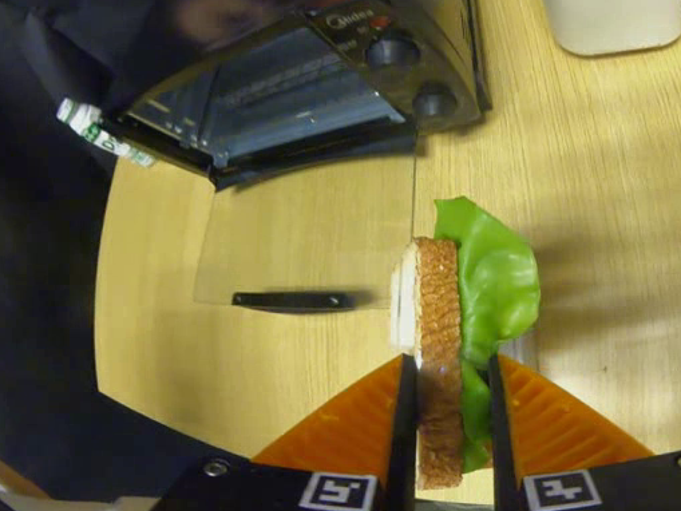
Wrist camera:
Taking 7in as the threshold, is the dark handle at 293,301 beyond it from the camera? yes
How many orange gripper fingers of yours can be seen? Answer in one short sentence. Two orange gripper fingers can be seen.
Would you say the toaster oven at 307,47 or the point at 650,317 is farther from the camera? toaster oven at 307,47
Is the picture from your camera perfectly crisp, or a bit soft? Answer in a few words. A bit soft and grainy.
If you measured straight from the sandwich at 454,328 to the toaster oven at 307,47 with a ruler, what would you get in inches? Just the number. 16.5
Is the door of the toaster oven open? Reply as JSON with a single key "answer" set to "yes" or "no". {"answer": "yes"}
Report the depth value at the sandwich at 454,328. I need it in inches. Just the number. 5.4
